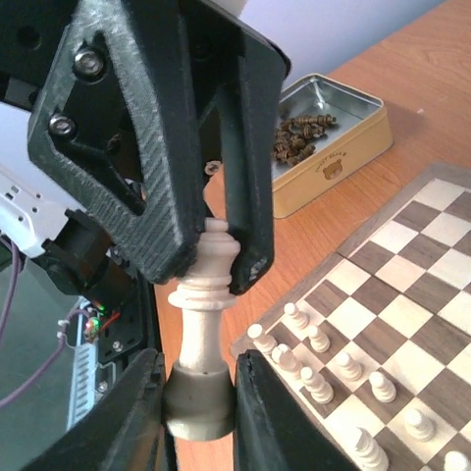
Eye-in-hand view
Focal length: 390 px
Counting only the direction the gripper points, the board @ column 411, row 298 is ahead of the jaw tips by 18.3 centimetres.
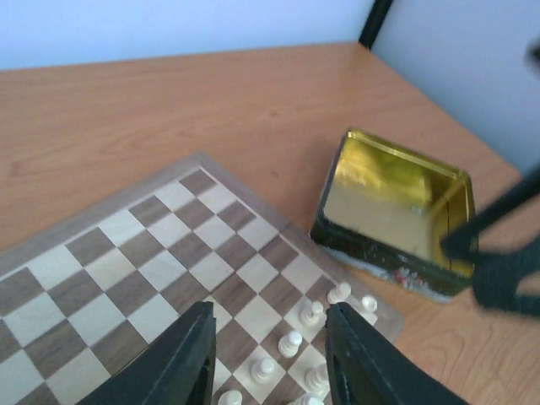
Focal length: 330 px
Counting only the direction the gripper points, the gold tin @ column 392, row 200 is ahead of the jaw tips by 32.8 centimetres.
